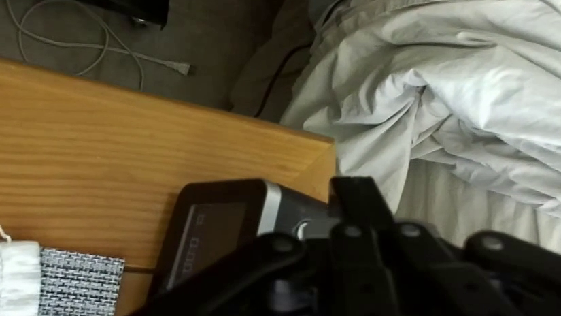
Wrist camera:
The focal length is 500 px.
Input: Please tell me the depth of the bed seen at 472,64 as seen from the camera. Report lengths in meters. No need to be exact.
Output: 0.42
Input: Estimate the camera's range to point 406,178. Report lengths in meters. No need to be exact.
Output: 0.56
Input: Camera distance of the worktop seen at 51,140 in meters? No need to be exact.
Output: 0.21
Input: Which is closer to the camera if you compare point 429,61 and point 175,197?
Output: point 175,197
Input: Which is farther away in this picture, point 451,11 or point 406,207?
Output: point 406,207
